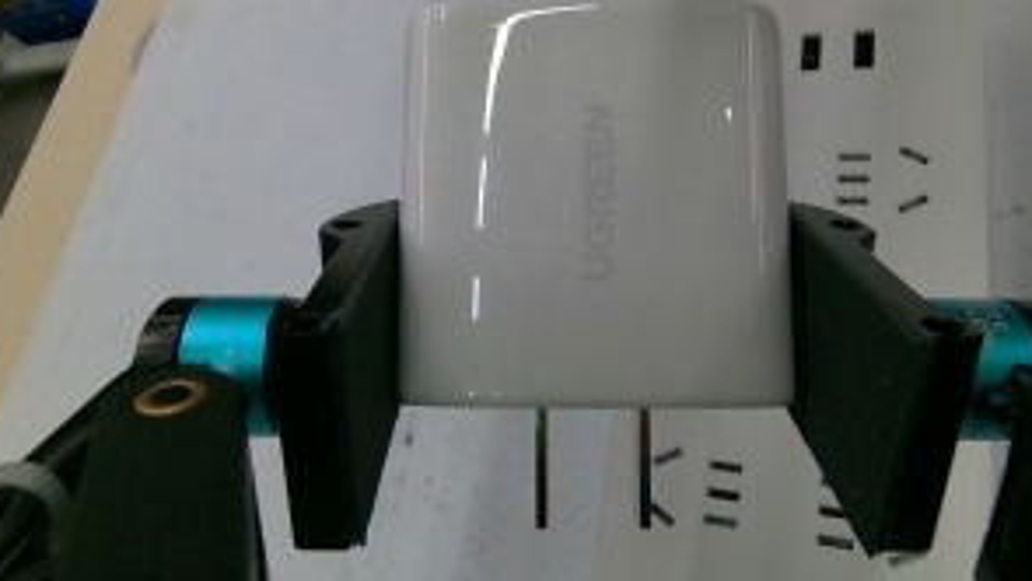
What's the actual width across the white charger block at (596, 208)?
4.1 centimetres
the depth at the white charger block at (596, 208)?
7.9 centimetres
